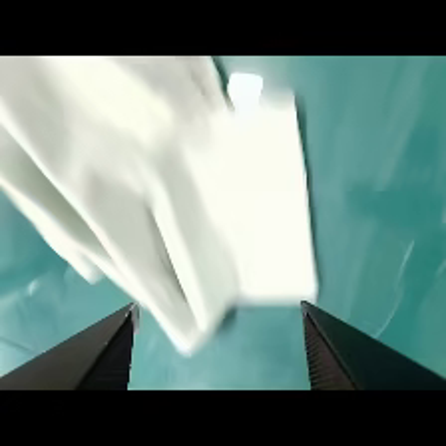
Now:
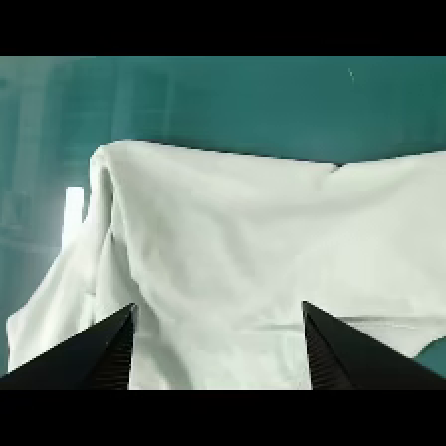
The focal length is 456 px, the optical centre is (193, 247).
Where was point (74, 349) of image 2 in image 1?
on the gripper
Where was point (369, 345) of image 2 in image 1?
on the gripper
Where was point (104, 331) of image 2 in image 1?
on the gripper
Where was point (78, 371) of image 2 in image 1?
on the gripper
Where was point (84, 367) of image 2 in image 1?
on the gripper
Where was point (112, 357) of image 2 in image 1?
on the gripper
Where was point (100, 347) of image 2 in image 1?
on the gripper
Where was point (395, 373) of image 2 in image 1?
on the gripper
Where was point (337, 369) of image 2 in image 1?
on the gripper
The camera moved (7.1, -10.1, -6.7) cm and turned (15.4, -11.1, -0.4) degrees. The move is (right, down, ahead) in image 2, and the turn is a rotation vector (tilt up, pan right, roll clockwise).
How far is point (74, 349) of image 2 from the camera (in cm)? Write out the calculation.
Match in image 1: it moves with the camera, so can't triangulate
Depth by eye ≈ 12.5 cm
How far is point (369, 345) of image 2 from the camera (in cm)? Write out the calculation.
Match in image 1: it moves with the camera, so can't triangulate
Depth by eye ≈ 13.1 cm
